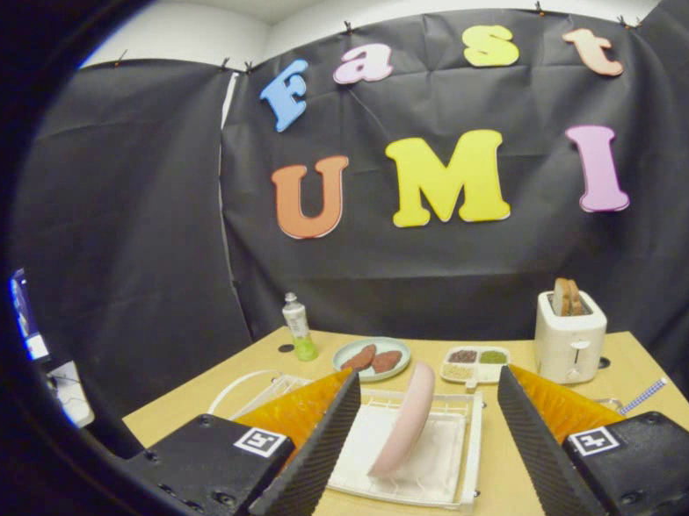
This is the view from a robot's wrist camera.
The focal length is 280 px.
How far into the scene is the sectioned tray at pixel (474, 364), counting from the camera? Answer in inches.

Depth: 21.4 inches.

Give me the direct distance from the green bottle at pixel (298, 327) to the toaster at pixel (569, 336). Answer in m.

I get 0.624 metres.

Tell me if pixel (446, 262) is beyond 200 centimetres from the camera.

no

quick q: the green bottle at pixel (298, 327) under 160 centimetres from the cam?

yes

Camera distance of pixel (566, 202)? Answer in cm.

About 56.6 centimetres from the camera.

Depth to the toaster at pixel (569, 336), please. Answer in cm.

37.1 centimetres.

